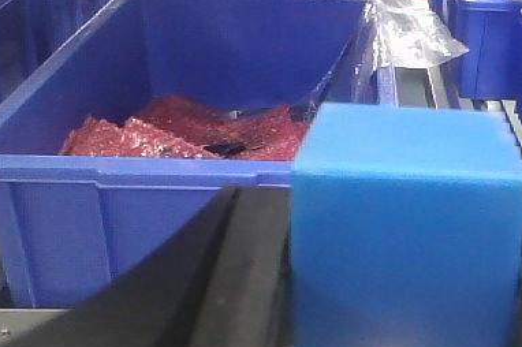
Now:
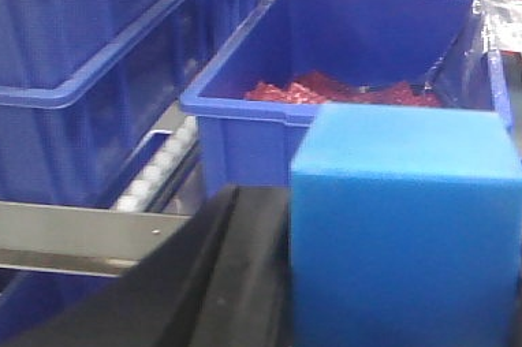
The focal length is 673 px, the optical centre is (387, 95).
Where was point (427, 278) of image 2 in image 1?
moved
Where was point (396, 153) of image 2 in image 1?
moved
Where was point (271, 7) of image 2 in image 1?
[111, 18]
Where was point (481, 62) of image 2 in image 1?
[370, 82]
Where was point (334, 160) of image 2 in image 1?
moved
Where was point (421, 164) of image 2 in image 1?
moved
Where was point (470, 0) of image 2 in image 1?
[362, 4]
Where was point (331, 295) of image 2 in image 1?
moved
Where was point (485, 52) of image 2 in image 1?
[375, 70]
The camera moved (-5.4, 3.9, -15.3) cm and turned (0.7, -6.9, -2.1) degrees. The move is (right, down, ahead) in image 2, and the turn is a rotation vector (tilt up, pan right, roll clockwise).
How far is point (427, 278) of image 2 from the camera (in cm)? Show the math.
Match in image 1: it moved, so can't triangulate
Estimated depth ≈ 9.8 cm
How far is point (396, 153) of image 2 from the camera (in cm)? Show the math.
Match in image 1: it moved, so can't triangulate
Estimated depth ≈ 9.6 cm
